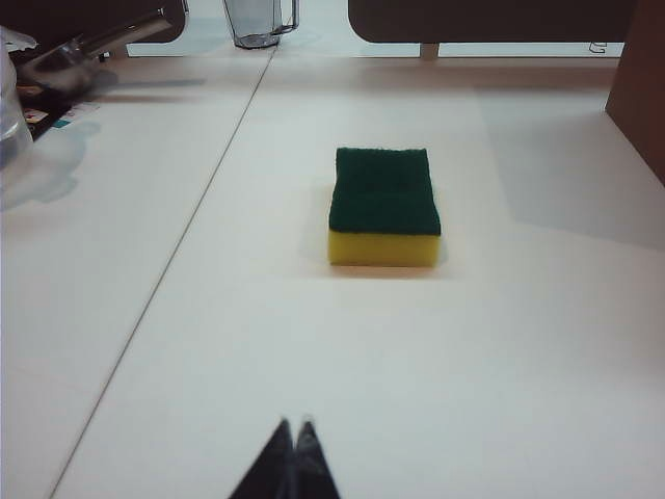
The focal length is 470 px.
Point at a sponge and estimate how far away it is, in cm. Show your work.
Pixel: (384, 224)
Edge pixels: (332, 206), (436, 208)
Size in pixels = √((436 - 332)² + (208 - 206)²) = 104 px
True size ≈ 6.7 cm
Distance = focal length · true size / size in pixels = 470 · 6.7 / 104 = 30.3 cm
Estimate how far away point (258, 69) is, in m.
0.593
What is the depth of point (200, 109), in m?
0.501
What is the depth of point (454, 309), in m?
0.273
